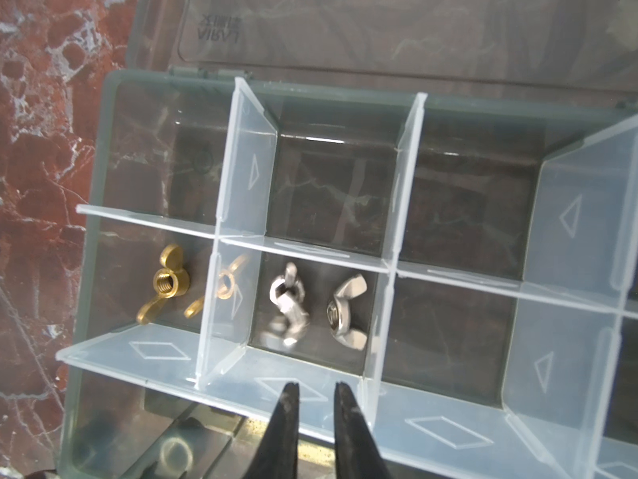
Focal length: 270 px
distance from fingertips to the containers at (x=313, y=303): 70 millimeters
distance from fingertips to the brass wing nut at (x=166, y=286): 123 millimeters
